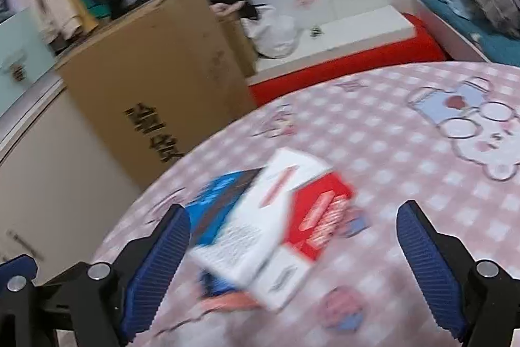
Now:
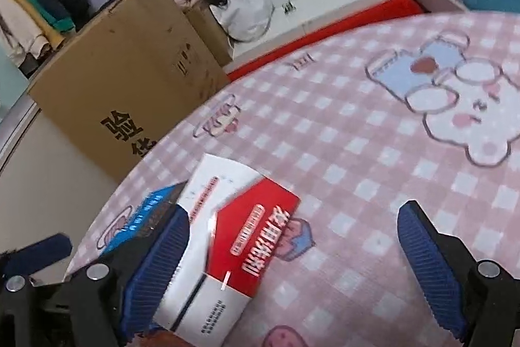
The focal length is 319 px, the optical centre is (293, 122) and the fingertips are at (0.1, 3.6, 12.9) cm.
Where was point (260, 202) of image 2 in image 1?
[328, 189]
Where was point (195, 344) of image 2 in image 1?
[262, 303]
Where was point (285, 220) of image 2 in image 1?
[345, 207]
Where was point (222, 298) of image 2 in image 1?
[289, 265]
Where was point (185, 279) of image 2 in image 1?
[260, 248]
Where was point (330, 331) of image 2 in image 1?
[381, 291]
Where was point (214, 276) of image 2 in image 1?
[284, 246]
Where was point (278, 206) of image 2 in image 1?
[340, 195]
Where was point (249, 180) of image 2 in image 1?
[320, 171]
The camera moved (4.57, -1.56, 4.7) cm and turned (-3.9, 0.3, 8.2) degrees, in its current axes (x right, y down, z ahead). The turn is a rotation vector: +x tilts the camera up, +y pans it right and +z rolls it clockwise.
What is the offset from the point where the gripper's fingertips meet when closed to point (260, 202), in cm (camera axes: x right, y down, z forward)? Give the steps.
Match in image 1: (328, 189)
Lens distortion: small
Corrected for the turn = (328, 189) rotated by (3.9, -0.3, -8.2) degrees = (333, 161)
Shift in x = 333 - 260 = 73 px
Pixels from centre = 333 - 293 = 40 px
Depth = (focal length * move right - pixels from centre * move ahead) / shift = (319 * 4.57 - 40 * 4.7) / 73 = (1457.83 - 188) / 73 = 1269.83 / 73 = 17.4 cm
Right of the camera: about -1.9 cm
Down from the camera: about 4.5 cm
Offset = (right, down, depth) - fingertips = (-1.9, 4.5, 17.4) - (0.1, 3.6, 12.9) = (-2.0, 0.9, 4.5) cm
Between the fingers? no
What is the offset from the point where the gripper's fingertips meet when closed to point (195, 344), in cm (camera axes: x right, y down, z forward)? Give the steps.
Match in image 1: (262, 303)
Lens distortion: too large to triangulate
Depth by eye: about 12.6 cm
Right of the camera: about -4.9 cm
Down from the camera: about 11.2 cm
Offset = (right, down, depth) - fingertips = (-4.9, 11.2, 12.6) - (0.1, 3.6, 12.9) = (-5.0, 7.6, -0.3) cm
Between the fingers? no
